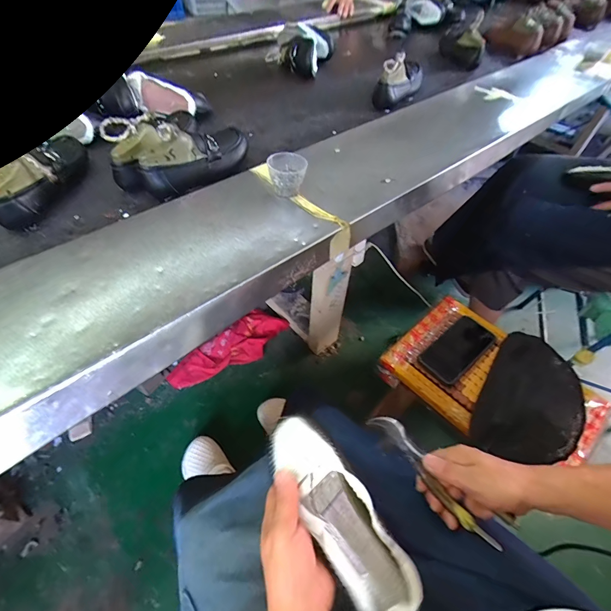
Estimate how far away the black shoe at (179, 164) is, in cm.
61.7
